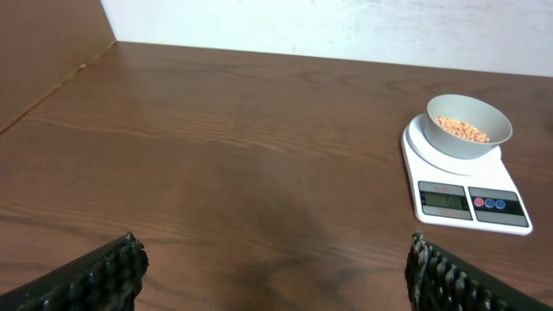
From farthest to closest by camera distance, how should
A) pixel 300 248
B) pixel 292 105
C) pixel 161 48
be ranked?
pixel 161 48 > pixel 292 105 > pixel 300 248

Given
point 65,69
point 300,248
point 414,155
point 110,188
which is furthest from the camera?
point 65,69

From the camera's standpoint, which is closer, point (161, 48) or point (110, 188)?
point (110, 188)

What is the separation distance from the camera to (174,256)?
35.6 centimetres

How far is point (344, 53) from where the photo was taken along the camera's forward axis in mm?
709

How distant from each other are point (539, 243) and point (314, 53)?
1.886 ft

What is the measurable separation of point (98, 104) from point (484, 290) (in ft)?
2.18

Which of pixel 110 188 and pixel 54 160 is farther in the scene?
pixel 54 160

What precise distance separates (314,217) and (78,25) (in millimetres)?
691

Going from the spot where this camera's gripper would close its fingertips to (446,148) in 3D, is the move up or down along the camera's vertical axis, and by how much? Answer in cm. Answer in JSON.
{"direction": "up", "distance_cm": 4.6}

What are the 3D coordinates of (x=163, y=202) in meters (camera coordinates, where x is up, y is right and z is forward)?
(-0.068, -0.168, 0.410)

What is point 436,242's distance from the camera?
374 millimetres

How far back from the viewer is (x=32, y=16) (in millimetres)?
542

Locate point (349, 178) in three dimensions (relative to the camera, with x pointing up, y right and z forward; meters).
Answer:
(-0.036, 0.113, 0.446)

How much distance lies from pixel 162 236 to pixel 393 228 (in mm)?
314

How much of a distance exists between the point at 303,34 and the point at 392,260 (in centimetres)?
55.2

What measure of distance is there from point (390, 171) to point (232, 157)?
26.2cm

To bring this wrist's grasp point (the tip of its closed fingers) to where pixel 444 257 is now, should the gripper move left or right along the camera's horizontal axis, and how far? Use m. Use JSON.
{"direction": "right", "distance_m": 0.049}

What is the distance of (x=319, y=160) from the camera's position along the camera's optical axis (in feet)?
1.55

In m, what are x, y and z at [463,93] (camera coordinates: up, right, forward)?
(0.138, 0.409, 0.614)

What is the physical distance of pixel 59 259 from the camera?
350 millimetres

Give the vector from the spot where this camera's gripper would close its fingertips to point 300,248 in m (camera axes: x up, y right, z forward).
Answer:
(-0.087, 0.030, 0.270)

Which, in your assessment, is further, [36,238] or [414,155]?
[414,155]

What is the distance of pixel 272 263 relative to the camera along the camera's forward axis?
1.154 ft

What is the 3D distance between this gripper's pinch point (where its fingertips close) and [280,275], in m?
0.27

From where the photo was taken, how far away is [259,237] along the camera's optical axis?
376mm

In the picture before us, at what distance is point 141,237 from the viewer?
1.222ft
